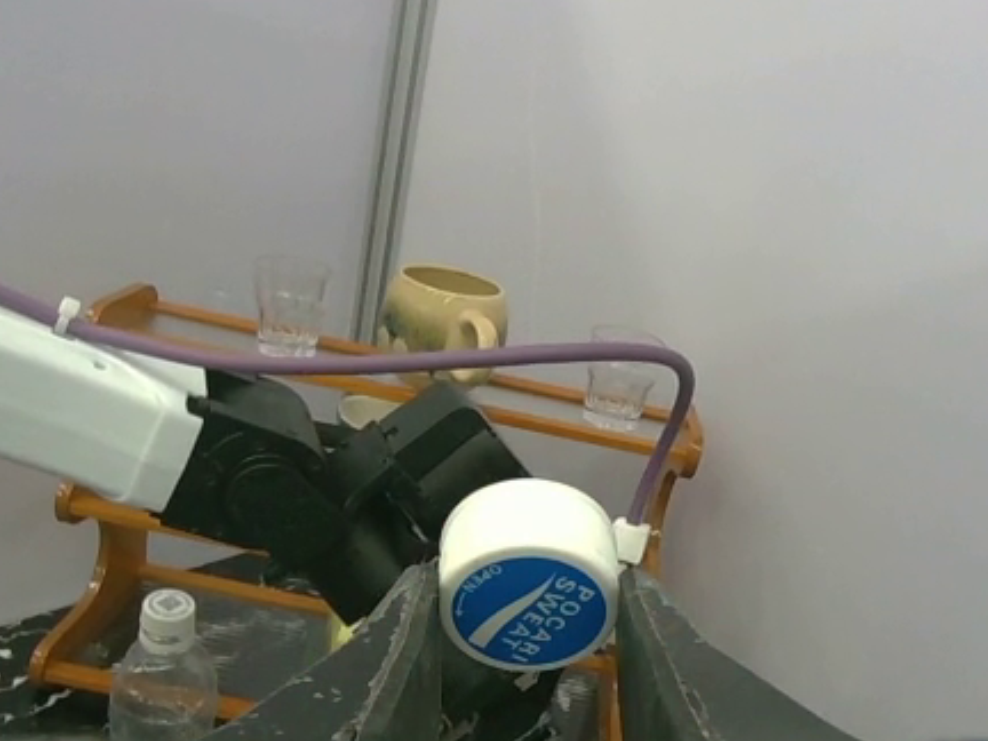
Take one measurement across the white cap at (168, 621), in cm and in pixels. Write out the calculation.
Real size ≈ 3.8 cm
Opposite edges: (168, 588), (168, 652)
Size in pixels = 652 - 588 = 64 px
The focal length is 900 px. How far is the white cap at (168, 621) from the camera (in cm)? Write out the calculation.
Depth = focal length · real size / size in pixels = 900 · 3.8 / 64 = 53.4 cm
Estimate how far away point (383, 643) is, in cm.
10.8
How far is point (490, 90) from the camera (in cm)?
89.9
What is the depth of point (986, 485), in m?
0.690
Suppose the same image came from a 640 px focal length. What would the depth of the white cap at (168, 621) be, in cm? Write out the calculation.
Depth = focal length · real size / size in pixels = 640 · 3.8 / 64 = 38.0 cm
